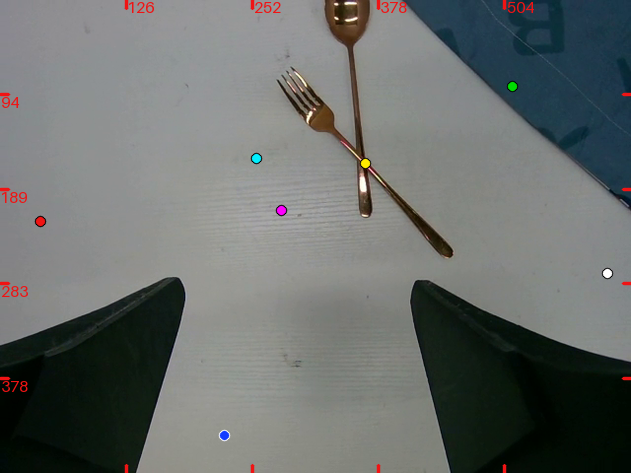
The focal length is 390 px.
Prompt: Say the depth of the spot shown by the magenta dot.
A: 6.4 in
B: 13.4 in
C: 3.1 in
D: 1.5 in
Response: B

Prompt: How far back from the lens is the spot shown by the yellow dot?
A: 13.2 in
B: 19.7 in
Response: A

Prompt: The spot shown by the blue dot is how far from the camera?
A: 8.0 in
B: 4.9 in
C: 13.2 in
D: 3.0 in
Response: C

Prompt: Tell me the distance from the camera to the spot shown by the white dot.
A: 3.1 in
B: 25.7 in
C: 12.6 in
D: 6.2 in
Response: C

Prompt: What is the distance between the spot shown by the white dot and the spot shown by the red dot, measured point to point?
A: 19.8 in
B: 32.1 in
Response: A

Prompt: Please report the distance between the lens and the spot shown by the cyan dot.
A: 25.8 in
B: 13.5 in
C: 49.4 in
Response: B

